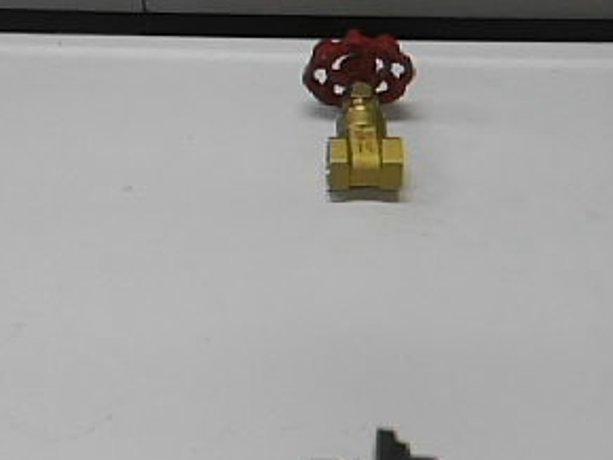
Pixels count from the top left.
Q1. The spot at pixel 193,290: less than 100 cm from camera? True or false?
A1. true

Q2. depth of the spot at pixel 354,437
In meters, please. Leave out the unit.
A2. 0.383

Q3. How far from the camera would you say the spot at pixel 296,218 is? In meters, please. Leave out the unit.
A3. 0.466

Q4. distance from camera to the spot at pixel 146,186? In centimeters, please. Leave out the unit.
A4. 47.8

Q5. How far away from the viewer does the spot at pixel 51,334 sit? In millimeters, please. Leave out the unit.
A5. 415

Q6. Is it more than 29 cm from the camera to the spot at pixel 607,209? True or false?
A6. true

